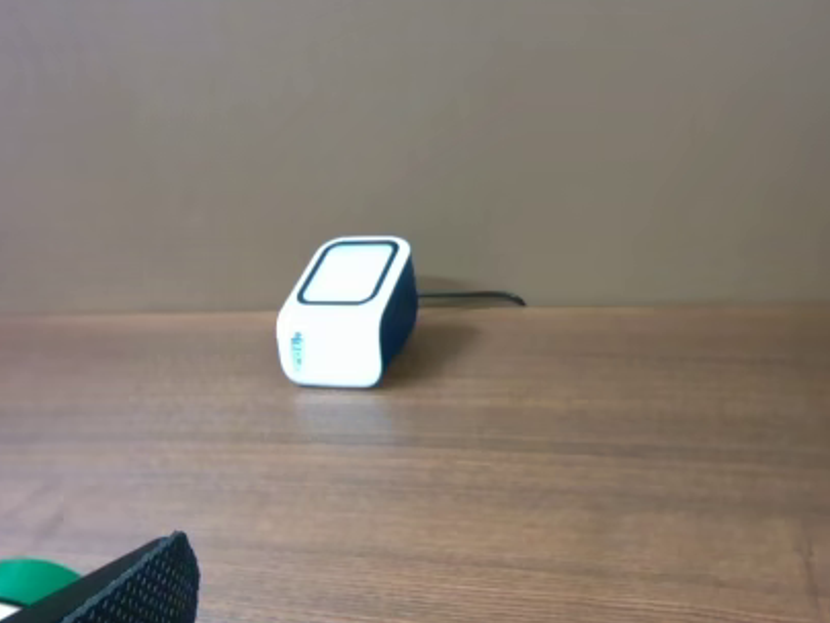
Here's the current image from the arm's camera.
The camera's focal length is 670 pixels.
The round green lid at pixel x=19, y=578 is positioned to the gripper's left.
